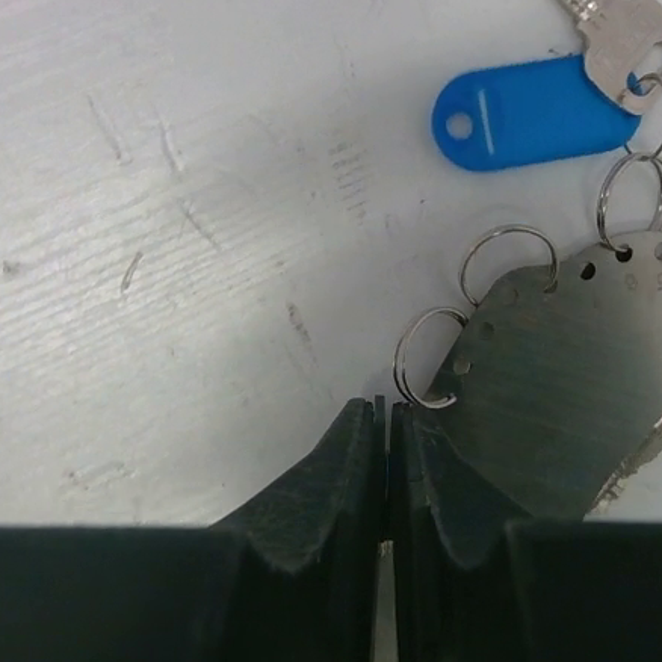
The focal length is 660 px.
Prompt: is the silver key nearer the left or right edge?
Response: Right

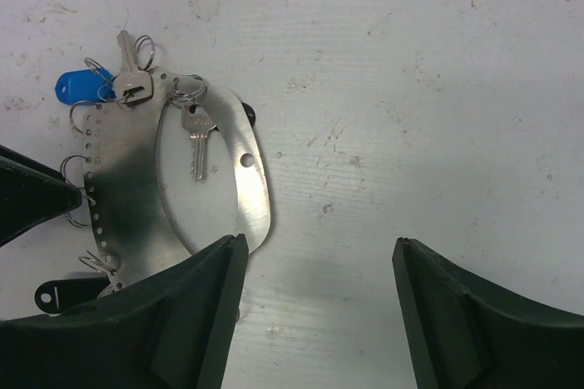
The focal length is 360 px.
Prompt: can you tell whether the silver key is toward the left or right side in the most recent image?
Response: Left

